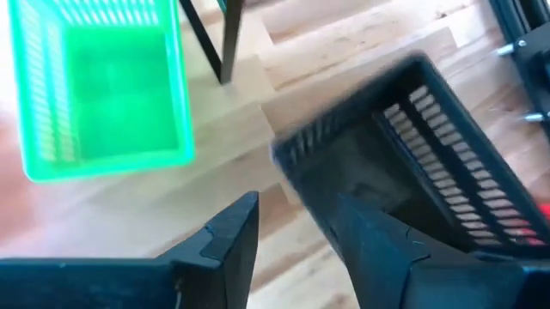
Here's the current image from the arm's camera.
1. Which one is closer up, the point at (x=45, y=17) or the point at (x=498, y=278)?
Pretty sure it's the point at (x=498, y=278).
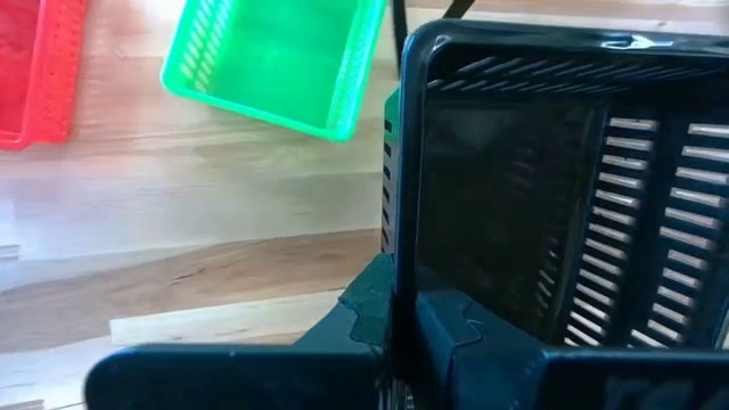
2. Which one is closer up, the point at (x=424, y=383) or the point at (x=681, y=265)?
Pretty sure it's the point at (x=424, y=383).
